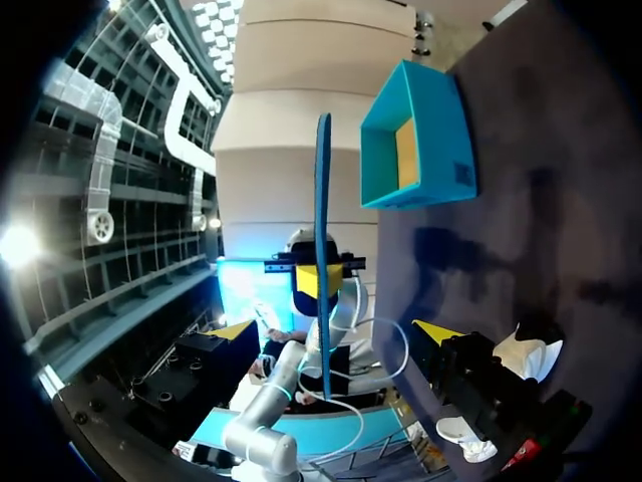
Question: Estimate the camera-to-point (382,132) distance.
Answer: 0.66 m

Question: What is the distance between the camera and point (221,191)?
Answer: 1.61 m

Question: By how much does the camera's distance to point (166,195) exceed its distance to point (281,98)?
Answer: 2.53 m

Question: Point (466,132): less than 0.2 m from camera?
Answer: Nope

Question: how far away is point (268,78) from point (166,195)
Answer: 4.61 m

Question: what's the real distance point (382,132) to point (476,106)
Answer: 0.42 m

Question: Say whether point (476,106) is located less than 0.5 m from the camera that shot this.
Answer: Yep

